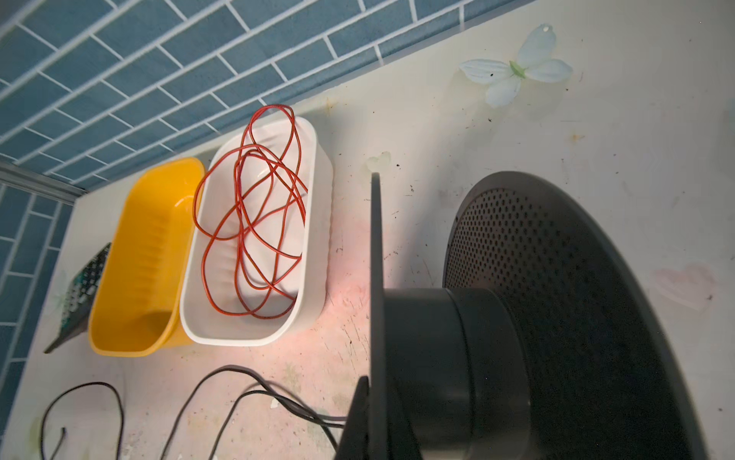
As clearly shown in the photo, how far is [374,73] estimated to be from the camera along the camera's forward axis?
0.38 meters

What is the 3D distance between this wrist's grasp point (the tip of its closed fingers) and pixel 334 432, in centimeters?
21.4

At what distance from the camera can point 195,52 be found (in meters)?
0.37

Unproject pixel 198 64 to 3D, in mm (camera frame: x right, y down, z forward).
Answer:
(-265, -248, 390)

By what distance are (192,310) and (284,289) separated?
0.10 metres

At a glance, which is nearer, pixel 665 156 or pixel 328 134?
pixel 665 156

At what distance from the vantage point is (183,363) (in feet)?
1.16

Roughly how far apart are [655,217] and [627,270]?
0.775 feet

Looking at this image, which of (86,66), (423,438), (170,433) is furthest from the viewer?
(86,66)

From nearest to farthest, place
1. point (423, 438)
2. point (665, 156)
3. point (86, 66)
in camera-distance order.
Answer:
point (423, 438)
point (665, 156)
point (86, 66)

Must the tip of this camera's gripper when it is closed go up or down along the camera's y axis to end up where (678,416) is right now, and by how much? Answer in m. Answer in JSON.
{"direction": "up", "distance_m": 0.018}

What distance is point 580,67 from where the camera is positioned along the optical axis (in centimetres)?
27.8

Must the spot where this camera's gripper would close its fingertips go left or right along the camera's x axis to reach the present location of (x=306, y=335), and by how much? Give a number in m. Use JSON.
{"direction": "left", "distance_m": 0.077}

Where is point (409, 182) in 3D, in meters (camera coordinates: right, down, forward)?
(0.043, -0.065, 0.308)

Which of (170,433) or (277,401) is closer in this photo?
(277,401)

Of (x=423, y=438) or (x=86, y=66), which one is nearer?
(x=423, y=438)

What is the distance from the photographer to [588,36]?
284mm

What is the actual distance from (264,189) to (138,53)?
0.25 metres

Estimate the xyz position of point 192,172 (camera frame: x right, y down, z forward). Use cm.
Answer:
(-27.5, -9.6, 39.1)

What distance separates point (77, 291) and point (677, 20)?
0.89 meters

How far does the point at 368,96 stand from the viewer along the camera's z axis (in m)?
0.37

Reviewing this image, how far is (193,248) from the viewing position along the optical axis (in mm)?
309

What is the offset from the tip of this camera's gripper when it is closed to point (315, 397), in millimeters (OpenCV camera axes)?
(-62, 106, 183)

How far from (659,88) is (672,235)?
0.14 meters

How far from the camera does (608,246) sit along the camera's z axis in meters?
0.07

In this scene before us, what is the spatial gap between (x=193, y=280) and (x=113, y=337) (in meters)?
0.16

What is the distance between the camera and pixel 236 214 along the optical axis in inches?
14.36
